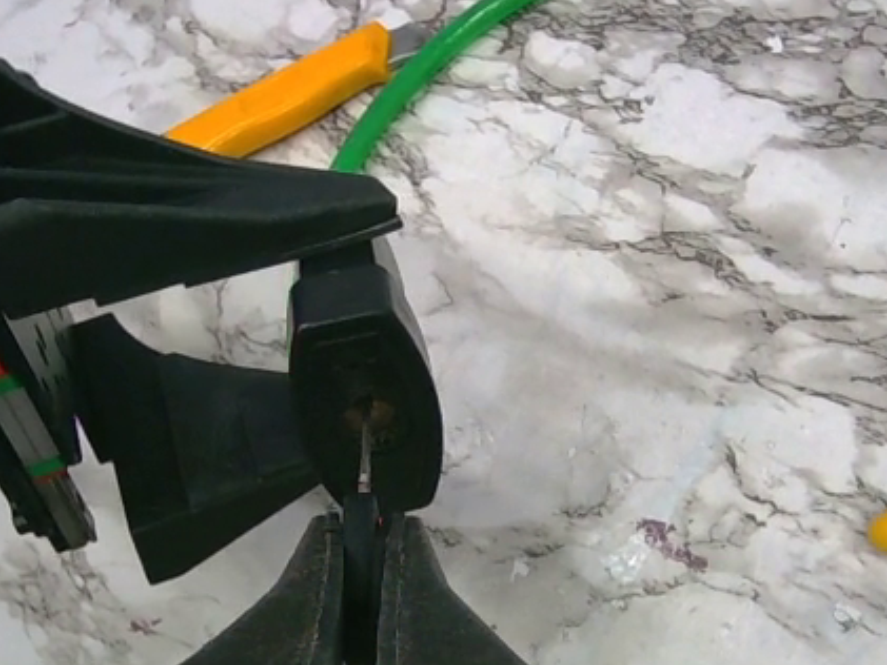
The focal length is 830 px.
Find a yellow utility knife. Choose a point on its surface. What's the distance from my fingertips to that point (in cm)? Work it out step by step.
Where the fingertips would meet: pixel (378, 539), depth ≈ 14.9 cm
Yellow utility knife: pixel (317, 83), depth ≈ 36.6 cm
Ahead = object depth - fingertip depth = 36.6 - 14.9 = 21.7 cm
Right of the fingertips ≈ -3.6 cm
Down from the fingertips ≈ -17.4 cm
Straight-line distance = sqrt(ahead^2 + right^2 + down^2) = sqrt(21.7^2 + (-3.6)^2 + (-17.4)^2) = 28.0 cm
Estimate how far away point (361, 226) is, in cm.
17.1
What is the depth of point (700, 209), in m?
0.304
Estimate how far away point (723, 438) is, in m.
0.275
